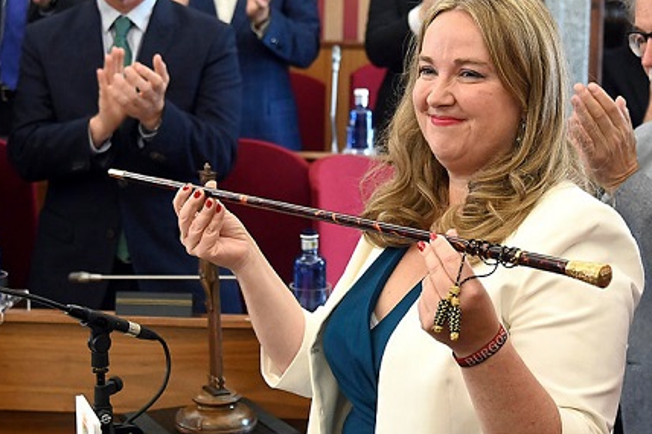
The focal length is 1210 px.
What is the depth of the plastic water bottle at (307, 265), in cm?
266.0
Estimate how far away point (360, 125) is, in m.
3.738
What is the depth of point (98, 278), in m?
2.590
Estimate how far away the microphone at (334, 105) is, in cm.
424.0
